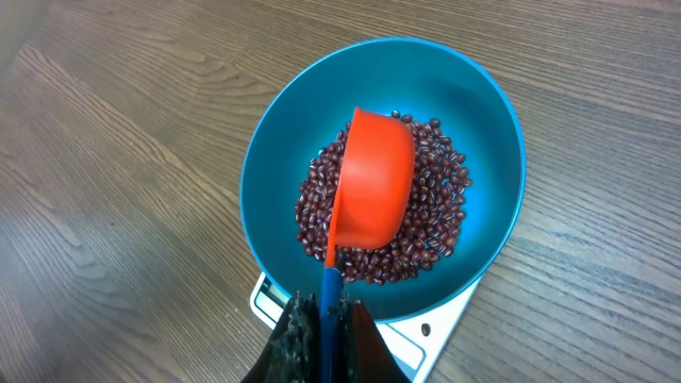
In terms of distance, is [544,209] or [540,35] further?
[540,35]

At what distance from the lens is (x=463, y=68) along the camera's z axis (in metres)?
0.193

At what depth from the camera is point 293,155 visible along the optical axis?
262 millimetres

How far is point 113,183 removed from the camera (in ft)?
1.442

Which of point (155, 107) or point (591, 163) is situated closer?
point (591, 163)

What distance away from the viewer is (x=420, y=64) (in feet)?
0.710

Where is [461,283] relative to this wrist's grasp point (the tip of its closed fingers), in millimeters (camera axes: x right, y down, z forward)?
(60, 10, 71)

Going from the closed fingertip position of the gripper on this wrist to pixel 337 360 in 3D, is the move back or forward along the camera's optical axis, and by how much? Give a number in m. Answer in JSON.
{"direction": "back", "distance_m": 0.020}

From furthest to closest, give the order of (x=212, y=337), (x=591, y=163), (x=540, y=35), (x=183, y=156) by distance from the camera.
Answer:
(x=183, y=156), (x=212, y=337), (x=540, y=35), (x=591, y=163)

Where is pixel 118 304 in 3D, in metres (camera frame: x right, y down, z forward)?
(-0.244, 0.128, 0.381)

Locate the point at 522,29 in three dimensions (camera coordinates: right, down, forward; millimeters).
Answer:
(156, -135, 288)

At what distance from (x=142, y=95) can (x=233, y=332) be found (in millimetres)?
345

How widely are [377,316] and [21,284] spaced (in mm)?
527

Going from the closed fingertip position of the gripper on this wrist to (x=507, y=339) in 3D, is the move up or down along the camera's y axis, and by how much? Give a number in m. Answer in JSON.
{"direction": "down", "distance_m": 0.068}

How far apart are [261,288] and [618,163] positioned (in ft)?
0.943

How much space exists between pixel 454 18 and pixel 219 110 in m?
0.267

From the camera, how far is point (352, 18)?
361mm

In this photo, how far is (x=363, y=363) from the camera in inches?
2.36

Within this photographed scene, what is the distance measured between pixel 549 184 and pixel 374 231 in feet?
0.567

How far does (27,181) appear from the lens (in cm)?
51.9

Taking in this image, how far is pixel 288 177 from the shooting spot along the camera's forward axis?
26.1 centimetres

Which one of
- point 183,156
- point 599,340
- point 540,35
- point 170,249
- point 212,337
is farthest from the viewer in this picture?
point 183,156

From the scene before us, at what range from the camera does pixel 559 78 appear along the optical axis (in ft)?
0.875

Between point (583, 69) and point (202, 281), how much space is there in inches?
15.02

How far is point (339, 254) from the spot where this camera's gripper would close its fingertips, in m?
0.142

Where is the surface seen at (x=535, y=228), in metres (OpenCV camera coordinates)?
(0.142, 0.027, 0.246)

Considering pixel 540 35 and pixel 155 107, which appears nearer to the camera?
pixel 540 35
